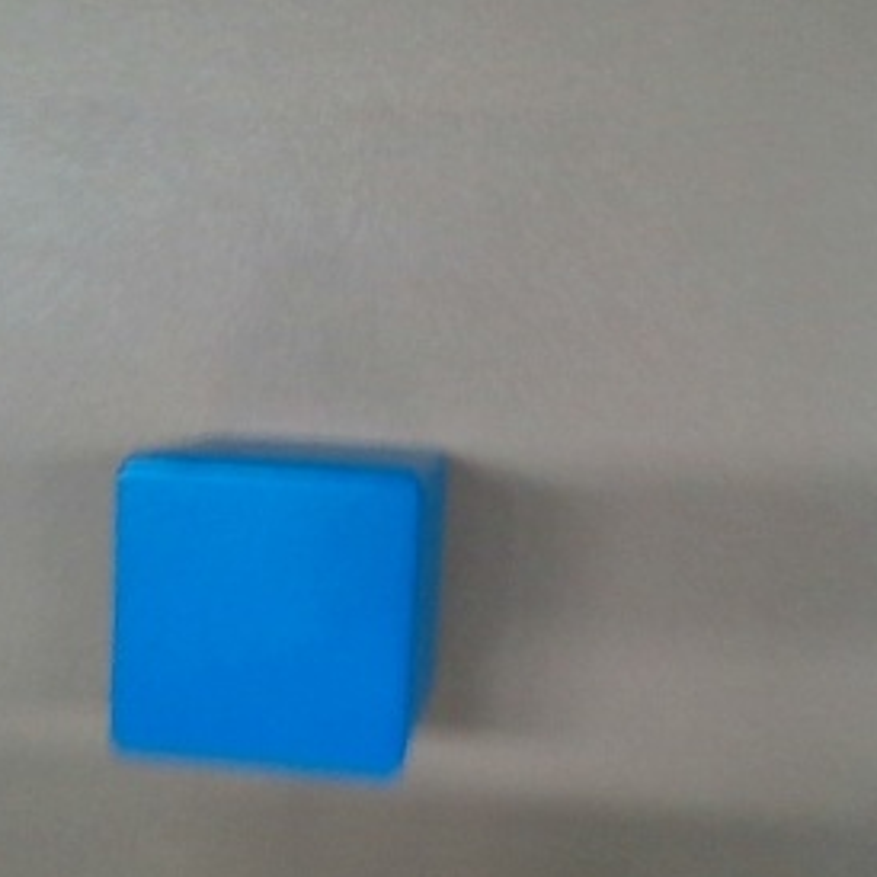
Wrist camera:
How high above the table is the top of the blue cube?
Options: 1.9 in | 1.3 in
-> 1.9 in
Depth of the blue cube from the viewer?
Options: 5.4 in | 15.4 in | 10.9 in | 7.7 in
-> 7.7 in
